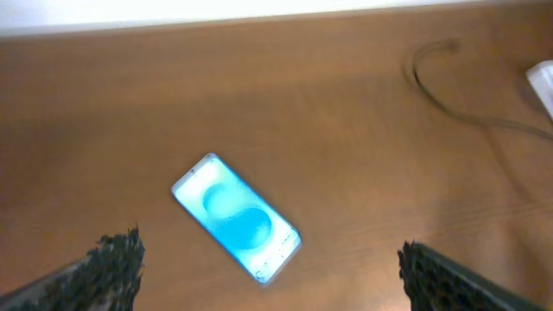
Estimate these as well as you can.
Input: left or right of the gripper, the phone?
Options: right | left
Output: left
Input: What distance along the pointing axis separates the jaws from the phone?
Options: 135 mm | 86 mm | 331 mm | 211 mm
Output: 211 mm
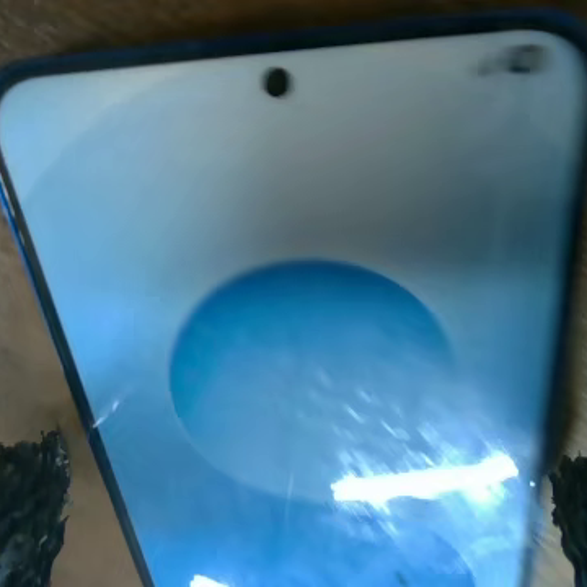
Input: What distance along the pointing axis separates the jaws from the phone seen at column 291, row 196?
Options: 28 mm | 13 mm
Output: 13 mm
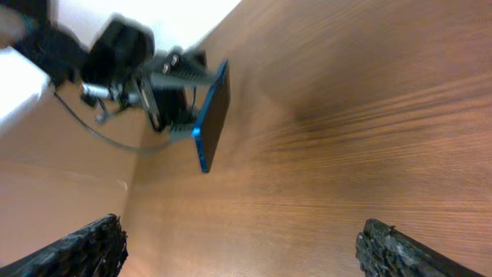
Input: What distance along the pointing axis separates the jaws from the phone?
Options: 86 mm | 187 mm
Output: 187 mm
